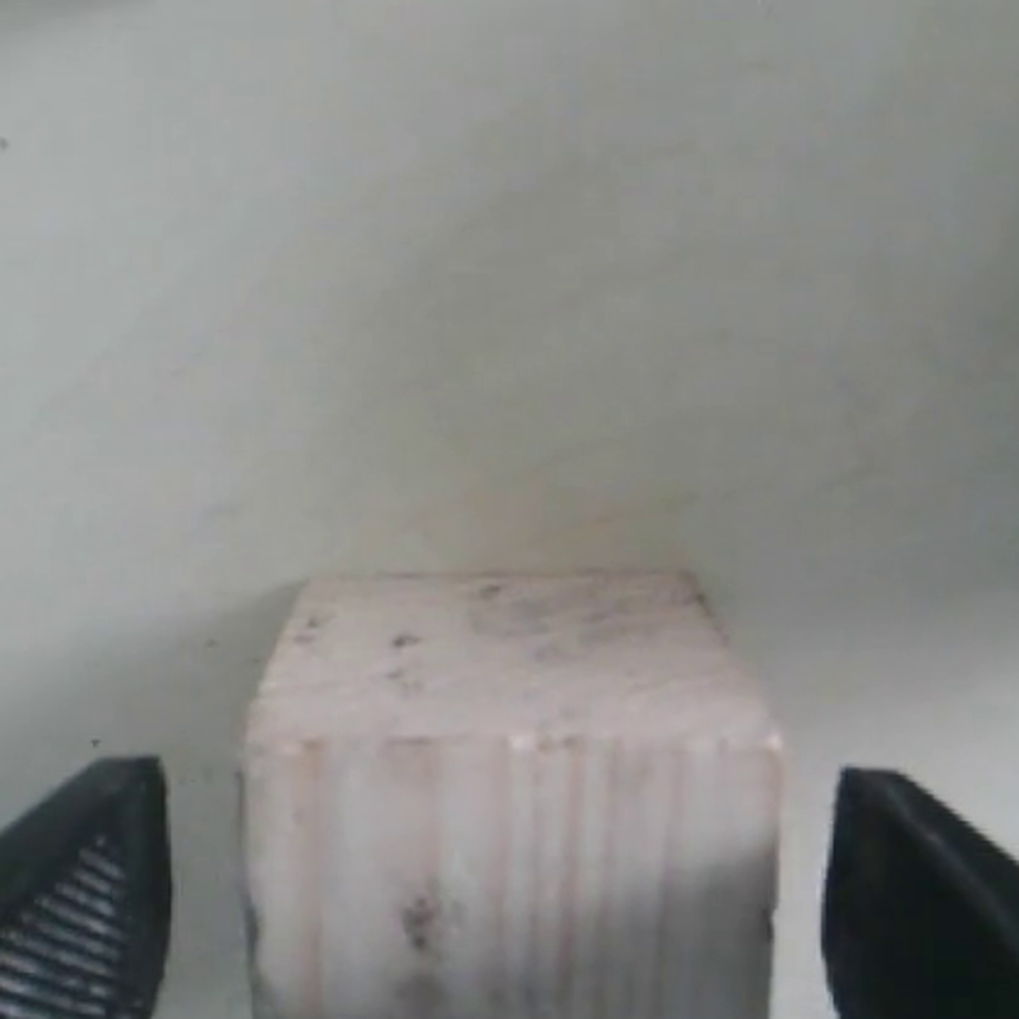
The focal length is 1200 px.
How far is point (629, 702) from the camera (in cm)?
11.1
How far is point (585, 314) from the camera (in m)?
0.14
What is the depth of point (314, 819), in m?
0.10
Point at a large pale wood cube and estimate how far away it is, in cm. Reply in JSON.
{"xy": [511, 780], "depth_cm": 10.4}
